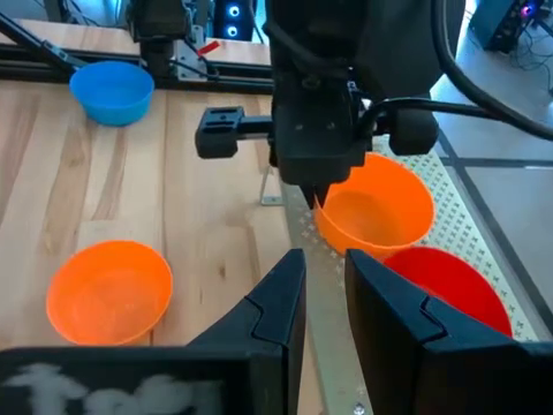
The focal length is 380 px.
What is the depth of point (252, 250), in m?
0.51
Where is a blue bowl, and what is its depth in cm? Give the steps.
Pixel: (111, 85)
Edge pixels: (69, 82), (148, 102)
Size in pixels = sqrt((148 - 69)**2 + (102 - 82)**2) = 81 px
Real size ~ 12.0 cm
Depth = focal length * real size / size in pixels = 380 * 12.0 / 81 = 56.3 cm
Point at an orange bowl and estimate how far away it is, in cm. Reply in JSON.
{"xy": [108, 295], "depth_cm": 42.3}
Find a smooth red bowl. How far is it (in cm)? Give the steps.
Pixel: (429, 266)
Edge pixels: (400, 251), (505, 310)
Size in pixels = sqrt((505 - 400)**2 + (310 - 251)**2) = 120 px
Real size ~ 9.7 cm
Depth = focal length * real size / size in pixels = 380 * 9.7 / 120 = 30.7 cm
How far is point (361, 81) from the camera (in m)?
0.21
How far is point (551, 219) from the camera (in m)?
2.07
